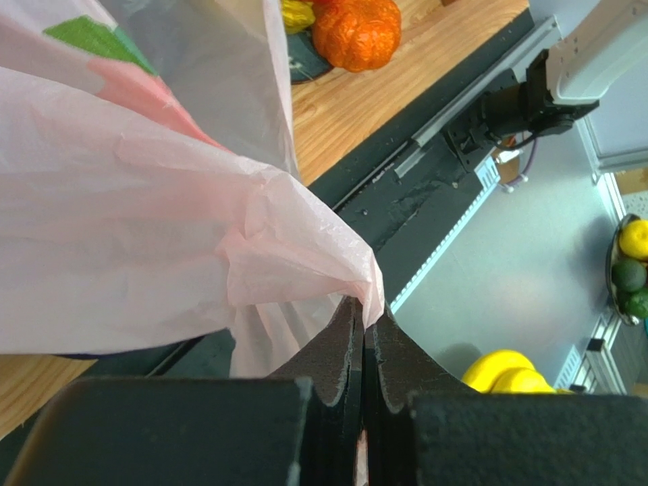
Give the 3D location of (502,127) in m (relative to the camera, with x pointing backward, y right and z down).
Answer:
(-0.547, 0.231, -0.150)

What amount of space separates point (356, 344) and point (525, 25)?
30.23 inches

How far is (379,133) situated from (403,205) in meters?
0.085

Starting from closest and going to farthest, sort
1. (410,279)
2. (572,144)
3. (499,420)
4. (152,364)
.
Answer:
(499,420) < (152,364) < (410,279) < (572,144)

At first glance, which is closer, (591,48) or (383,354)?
(383,354)

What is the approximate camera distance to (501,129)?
552mm

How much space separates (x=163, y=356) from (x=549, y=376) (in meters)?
0.593

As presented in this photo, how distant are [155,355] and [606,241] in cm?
83.7

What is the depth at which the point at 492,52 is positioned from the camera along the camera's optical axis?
62.1 cm

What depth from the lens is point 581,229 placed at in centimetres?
74.5

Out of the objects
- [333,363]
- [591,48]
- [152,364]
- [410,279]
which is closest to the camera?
[333,363]

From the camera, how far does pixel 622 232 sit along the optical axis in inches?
30.95

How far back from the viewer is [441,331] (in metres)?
0.515

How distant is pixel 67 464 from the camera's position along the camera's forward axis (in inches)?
1.27

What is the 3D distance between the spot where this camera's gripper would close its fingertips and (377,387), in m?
0.073

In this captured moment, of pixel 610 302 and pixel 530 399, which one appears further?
pixel 610 302

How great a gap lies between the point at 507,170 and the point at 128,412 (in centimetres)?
65.5

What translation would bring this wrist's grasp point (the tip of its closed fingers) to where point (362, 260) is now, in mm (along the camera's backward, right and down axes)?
(21, -2, -15)

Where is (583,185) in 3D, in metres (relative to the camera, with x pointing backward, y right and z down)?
(-0.760, 0.477, -0.105)

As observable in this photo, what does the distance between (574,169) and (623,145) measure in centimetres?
12.6

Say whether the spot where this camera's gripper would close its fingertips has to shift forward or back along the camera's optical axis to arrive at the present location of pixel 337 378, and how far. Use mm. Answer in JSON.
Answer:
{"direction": "back", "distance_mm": 70}

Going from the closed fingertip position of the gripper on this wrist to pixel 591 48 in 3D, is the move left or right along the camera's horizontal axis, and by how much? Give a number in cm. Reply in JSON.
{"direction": "right", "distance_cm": 22.9}

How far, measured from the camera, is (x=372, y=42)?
372mm

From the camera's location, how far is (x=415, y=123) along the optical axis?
52.1 centimetres

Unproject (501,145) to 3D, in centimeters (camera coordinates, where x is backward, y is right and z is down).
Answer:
(-59.0, 24.8, -13.6)

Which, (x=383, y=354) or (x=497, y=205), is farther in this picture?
(x=497, y=205)

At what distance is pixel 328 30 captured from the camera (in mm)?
372
